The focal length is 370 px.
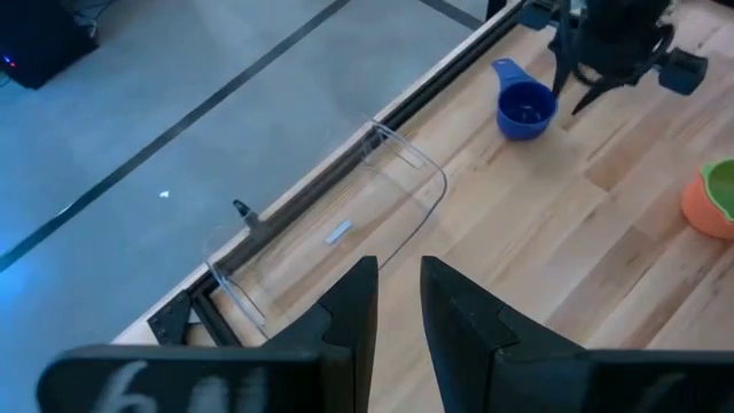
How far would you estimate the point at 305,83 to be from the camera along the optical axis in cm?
184.2

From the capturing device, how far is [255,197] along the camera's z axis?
159.8 cm

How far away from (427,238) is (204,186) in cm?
144.4

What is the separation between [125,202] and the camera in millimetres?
1701

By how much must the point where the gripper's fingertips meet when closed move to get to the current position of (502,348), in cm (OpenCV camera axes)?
(1.1, 0.3, -5.1)

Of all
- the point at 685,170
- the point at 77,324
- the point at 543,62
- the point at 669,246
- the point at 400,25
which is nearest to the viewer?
the point at 669,246

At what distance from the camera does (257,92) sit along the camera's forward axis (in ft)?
6.136

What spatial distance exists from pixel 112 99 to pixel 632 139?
7.825ft

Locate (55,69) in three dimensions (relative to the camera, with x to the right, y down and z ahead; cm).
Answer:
(-185.7, -83.1, 217.5)

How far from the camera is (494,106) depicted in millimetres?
555

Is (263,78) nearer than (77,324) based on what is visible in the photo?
No

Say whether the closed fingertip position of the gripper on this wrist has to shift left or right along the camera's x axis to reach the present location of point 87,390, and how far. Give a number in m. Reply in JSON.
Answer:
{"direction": "left", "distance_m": 0.038}

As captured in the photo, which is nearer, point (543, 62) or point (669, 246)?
point (669, 246)

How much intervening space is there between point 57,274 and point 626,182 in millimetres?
2044

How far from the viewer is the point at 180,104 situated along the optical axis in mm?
1921

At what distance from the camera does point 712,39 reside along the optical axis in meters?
0.540

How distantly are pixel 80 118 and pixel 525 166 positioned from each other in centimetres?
236.0

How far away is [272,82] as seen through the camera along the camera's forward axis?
6.183ft

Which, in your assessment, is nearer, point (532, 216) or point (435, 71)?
point (532, 216)

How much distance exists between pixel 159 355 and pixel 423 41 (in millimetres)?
1996

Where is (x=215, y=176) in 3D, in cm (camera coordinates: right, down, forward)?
(-70.2, -15.3, 168.6)

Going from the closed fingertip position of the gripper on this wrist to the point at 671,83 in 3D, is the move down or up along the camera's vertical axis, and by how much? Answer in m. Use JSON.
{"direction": "up", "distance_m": 0.139}

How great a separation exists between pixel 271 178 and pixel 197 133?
50.9 centimetres

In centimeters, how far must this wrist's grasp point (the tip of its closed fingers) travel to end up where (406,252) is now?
37.8

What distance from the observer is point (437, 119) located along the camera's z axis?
56.0 cm

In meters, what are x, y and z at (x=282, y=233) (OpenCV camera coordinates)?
(-0.122, 0.033, 0.523)

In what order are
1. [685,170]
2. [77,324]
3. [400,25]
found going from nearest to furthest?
[685,170] < [77,324] < [400,25]
